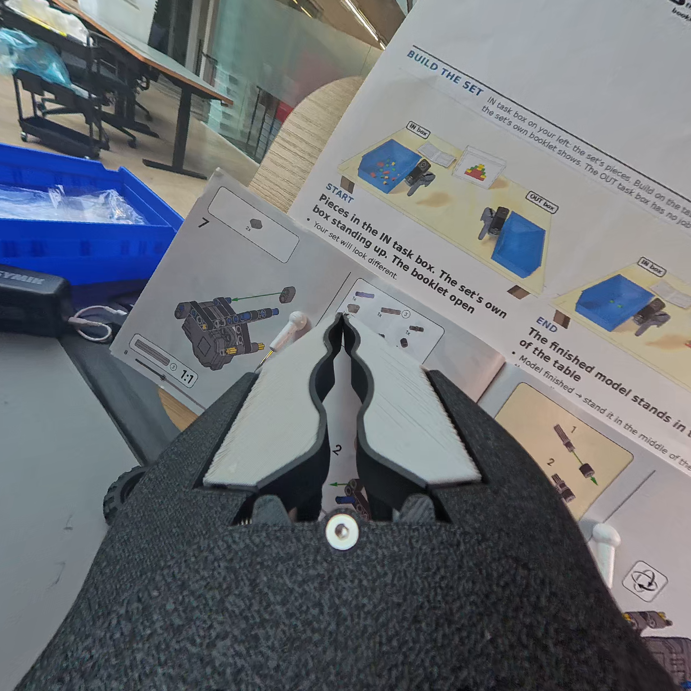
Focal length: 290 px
How much is the distance from point x=353, y=43 to the blue bin @ x=86, y=228?
[A] 836 cm
[B] 459 cm
[C] 1521 cm
[D] 2767 cm
[B] 459 cm

Is it the case that the blue bin @ x=86, y=228 lies farther from the camera than point x=126, y=127?
[A] Yes
[B] No
[B] No

Which of point x=181, y=410 and point x=353, y=43 is the camera farther from?
[A] point x=353, y=43
[B] point x=181, y=410
[A] point x=353, y=43

Report the depth value at point x=640, y=493.
[A] 7 cm
[B] 14 cm
[B] 14 cm

Ranking point x=42, y=0 and point x=677, y=663 by distance from the camera, which comes out farther?
[A] point x=42, y=0
[B] point x=677, y=663
[A] point x=42, y=0

Compute the norm of the vector from point x=181, y=410 to point x=640, y=493.
[A] 55 cm
[B] 25 cm
[B] 25 cm

Please report the distance between the lens and point x=46, y=116.
[A] 238 cm
[B] 126 cm
[A] 238 cm

In the actual world, point x=46, y=116 is how far from point x=42, y=0?
[A] 101 cm
[B] 183 cm
[C] 55 cm
[A] 101 cm

